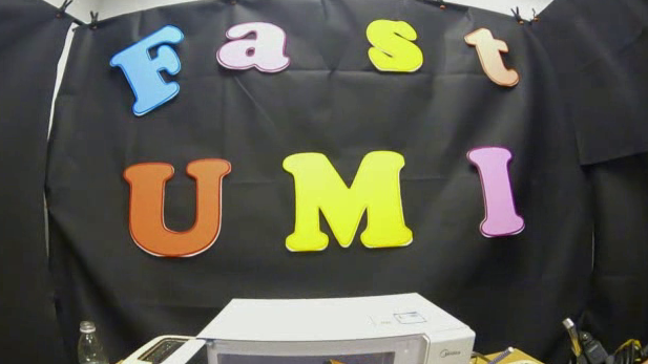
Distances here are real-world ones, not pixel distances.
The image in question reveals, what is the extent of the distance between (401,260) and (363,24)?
83.0cm

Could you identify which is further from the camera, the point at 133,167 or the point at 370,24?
the point at 370,24

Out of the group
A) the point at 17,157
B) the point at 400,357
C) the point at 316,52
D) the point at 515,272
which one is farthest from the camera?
the point at 316,52

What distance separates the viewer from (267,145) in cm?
88.6

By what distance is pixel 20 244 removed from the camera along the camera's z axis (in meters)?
0.59

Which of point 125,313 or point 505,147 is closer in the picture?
point 125,313

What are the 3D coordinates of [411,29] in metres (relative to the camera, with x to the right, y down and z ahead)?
(0.320, -0.584, 1.013)

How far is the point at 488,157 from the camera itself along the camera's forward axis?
889mm

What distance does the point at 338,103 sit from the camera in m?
0.92

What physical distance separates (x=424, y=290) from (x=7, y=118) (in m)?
1.25

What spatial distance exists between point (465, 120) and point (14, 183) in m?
1.28

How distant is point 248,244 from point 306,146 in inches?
13.01

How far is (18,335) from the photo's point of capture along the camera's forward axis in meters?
0.50

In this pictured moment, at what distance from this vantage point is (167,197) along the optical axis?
81.5 centimetres

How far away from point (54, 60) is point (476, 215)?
1.37 m

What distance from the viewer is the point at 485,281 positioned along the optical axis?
0.82m

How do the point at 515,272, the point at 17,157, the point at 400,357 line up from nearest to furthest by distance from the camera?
the point at 400,357, the point at 17,157, the point at 515,272

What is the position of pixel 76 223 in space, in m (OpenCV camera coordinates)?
(-0.665, 0.115, 0.722)

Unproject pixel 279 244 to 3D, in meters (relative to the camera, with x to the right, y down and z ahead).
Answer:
(-0.109, 0.179, 0.823)

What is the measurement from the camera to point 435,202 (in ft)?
2.88

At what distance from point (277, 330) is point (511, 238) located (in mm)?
742

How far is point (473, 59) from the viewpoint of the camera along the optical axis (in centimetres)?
99.2

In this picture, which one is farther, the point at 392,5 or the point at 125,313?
the point at 392,5
